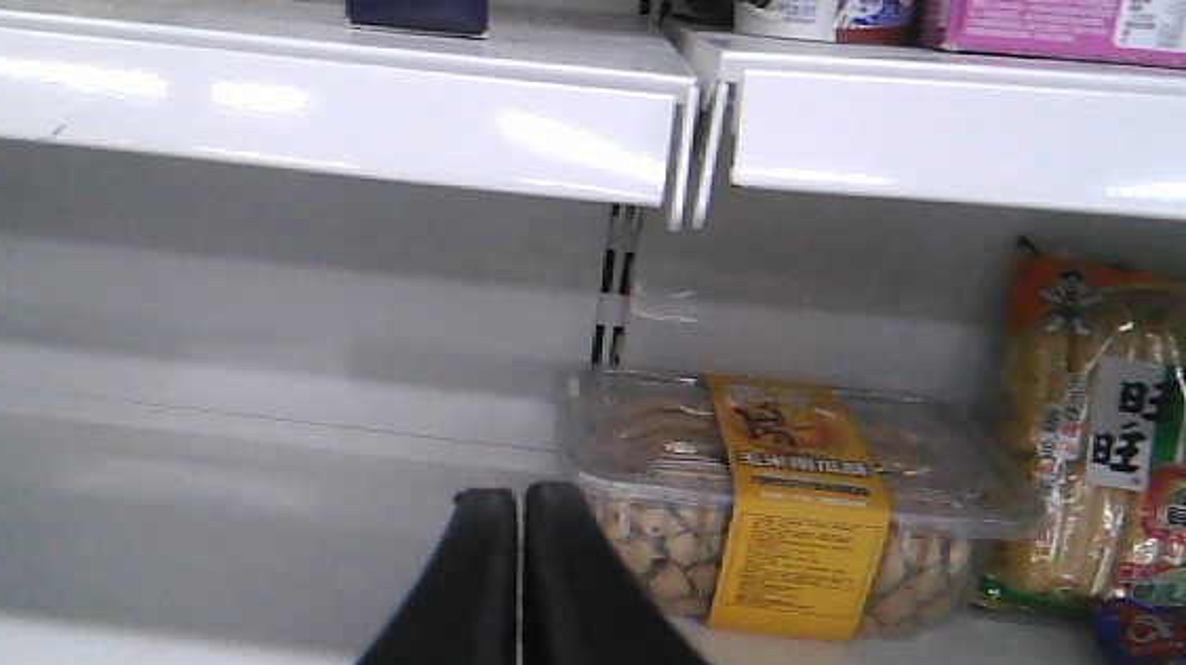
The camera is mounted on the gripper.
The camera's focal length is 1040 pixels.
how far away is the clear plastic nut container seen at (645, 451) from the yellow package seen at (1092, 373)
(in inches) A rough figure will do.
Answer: 10
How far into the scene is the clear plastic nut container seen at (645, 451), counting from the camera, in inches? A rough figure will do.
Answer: 21
